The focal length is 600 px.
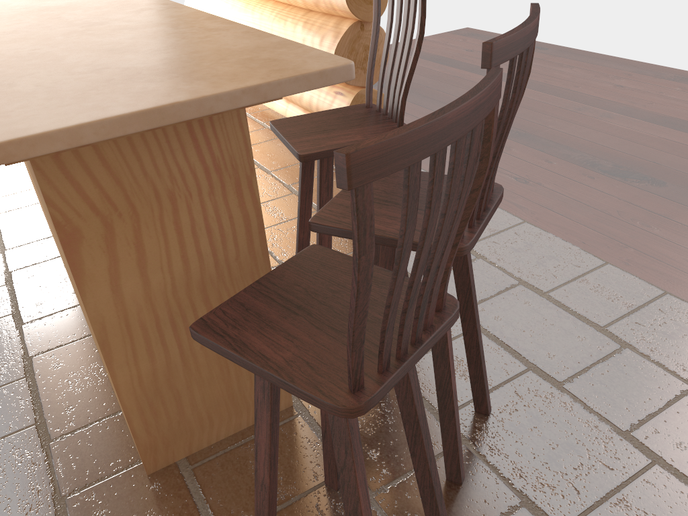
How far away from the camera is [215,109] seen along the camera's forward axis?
1179 millimetres

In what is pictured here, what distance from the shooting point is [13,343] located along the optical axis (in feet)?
8.50

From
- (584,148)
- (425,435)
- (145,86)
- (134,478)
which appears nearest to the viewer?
(145,86)

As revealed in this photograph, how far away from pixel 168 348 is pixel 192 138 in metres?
0.64

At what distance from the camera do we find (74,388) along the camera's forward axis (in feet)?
7.62

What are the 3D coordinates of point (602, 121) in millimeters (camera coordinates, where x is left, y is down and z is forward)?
(-1886, -998, 4349)

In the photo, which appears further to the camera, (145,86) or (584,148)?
(584,148)

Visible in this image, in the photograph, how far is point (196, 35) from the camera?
66.1 inches

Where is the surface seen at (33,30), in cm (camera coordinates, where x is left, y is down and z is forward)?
(101, -74, 194)

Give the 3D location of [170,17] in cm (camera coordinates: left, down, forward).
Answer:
(57, -79, 196)

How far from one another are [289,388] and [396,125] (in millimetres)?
1298

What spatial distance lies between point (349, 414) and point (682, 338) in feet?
6.11

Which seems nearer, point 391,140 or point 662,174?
point 391,140

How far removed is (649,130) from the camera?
4141 millimetres

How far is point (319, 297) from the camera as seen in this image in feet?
4.10

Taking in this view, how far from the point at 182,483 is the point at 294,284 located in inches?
38.9

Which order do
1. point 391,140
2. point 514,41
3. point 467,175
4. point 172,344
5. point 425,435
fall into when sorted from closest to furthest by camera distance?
point 391,140 < point 467,175 < point 514,41 < point 425,435 < point 172,344

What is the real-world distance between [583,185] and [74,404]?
289 cm

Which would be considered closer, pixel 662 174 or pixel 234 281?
pixel 234 281

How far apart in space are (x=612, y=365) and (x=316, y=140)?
4.49 feet

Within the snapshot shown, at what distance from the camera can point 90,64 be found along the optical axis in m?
1.46

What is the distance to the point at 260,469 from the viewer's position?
4.72 feet

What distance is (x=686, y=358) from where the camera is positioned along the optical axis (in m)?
2.23
